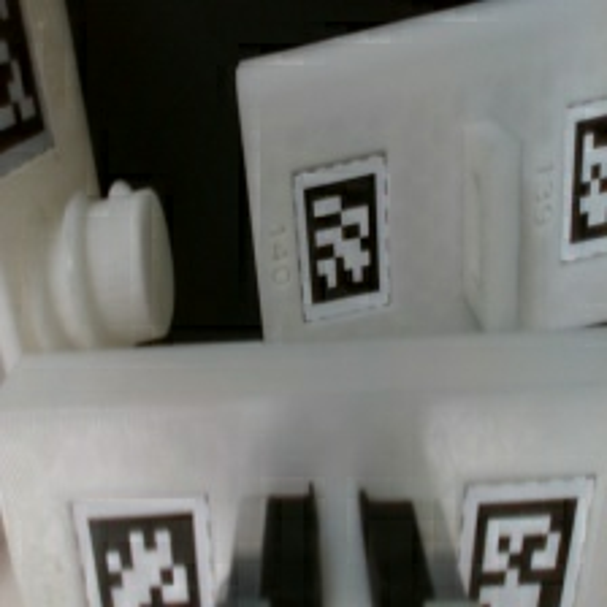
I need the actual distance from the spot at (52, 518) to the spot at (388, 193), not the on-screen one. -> The spot at (52, 518) and the spot at (388, 193) are 88 millimetres apart.
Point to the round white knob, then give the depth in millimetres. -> (109, 264), 96 millimetres
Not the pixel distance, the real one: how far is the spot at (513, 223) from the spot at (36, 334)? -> The vector from the spot at (513, 223) to the spot at (36, 334) has a length of 107 millimetres.
